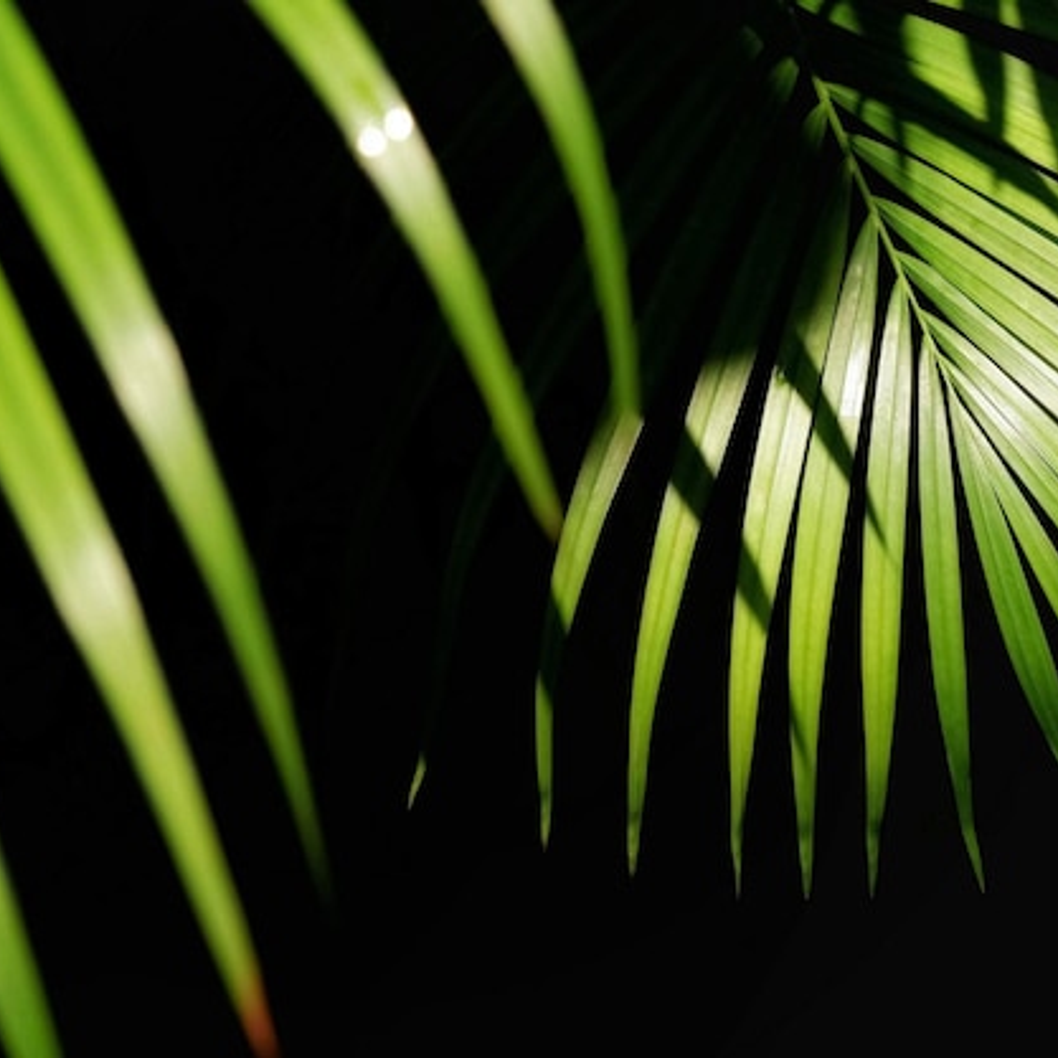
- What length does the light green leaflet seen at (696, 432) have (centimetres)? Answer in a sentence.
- It measures roughly 27.0 cm.
